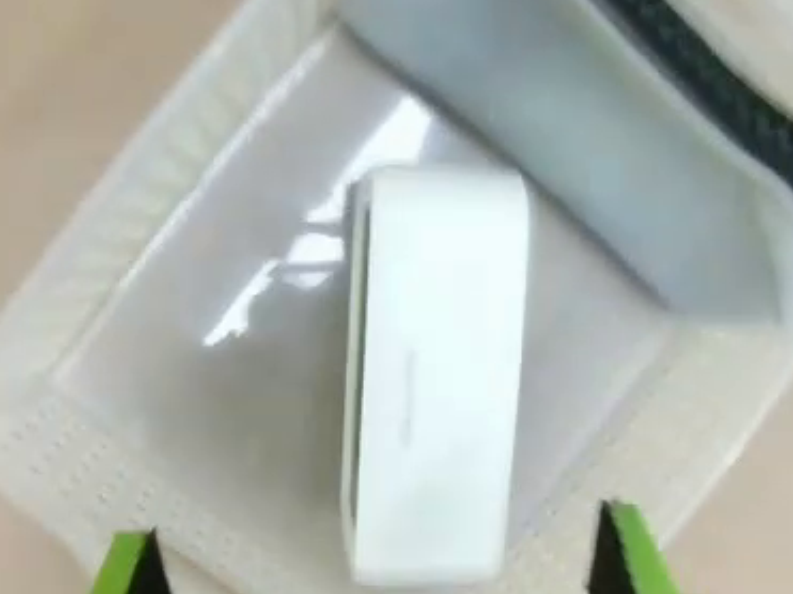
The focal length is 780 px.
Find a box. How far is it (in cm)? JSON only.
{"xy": [434, 370], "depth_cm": 24.1}
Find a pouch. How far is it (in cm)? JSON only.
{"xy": [573, 146], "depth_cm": 25.2}
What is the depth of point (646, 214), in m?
0.254
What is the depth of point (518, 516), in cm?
31.0
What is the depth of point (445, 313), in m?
0.239
